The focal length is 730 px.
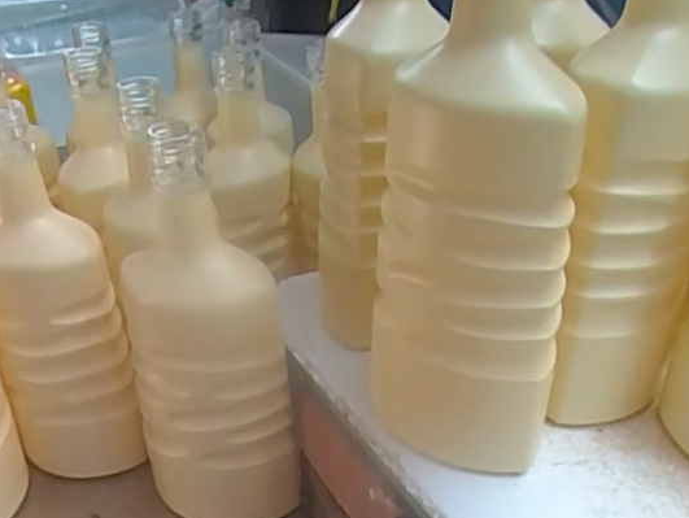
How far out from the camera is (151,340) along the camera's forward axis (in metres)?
0.41

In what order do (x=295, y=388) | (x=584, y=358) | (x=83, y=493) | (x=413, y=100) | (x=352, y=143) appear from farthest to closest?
(x=83, y=493), (x=295, y=388), (x=352, y=143), (x=584, y=358), (x=413, y=100)

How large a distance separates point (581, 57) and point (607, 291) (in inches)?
4.30

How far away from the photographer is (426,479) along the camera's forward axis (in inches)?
13.65

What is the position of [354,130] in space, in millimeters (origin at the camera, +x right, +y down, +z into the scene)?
(5, -68, 392)

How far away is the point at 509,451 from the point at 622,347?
0.08 m

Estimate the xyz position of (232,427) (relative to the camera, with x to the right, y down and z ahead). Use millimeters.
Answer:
(-67, 101, 432)

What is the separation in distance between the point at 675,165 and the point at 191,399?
0.928 feet

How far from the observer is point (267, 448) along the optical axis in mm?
451

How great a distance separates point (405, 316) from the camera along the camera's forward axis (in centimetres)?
34.1

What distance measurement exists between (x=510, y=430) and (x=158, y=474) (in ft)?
0.80

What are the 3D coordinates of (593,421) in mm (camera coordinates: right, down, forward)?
(128, 84, 376)

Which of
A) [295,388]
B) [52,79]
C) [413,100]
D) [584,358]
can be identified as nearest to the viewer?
[413,100]

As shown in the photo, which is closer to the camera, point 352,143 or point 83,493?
point 352,143

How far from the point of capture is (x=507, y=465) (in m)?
0.34

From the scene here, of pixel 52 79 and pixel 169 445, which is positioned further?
pixel 52 79

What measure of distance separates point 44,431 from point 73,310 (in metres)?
0.10

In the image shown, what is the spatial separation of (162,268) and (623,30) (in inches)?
10.24

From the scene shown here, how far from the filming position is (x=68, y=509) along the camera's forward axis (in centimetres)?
49.2

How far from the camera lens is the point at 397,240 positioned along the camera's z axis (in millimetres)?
333

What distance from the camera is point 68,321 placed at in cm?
45.4

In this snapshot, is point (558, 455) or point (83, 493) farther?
point (83, 493)

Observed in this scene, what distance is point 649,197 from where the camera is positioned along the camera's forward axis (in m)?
0.33
